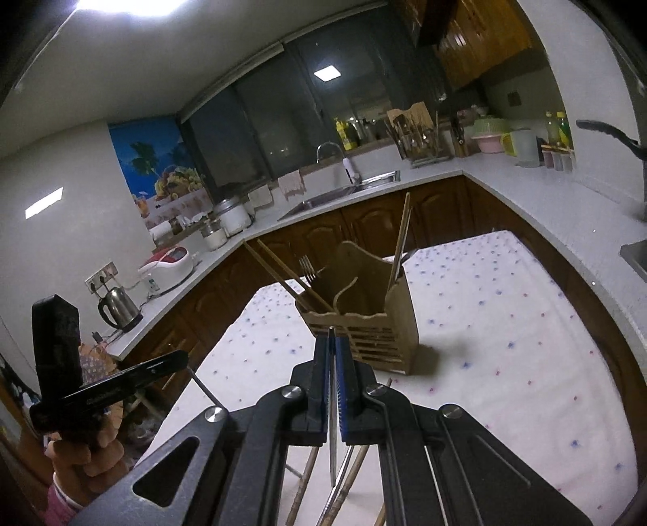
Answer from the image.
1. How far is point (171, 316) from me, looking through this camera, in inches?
~40.6 in.
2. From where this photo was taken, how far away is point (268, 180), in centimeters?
~209.1 cm.
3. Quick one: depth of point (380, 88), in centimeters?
~145.9 cm.
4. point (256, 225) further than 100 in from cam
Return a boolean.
False
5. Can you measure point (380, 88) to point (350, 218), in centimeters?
~113.8 cm.
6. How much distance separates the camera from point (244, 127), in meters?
~1.888 m.
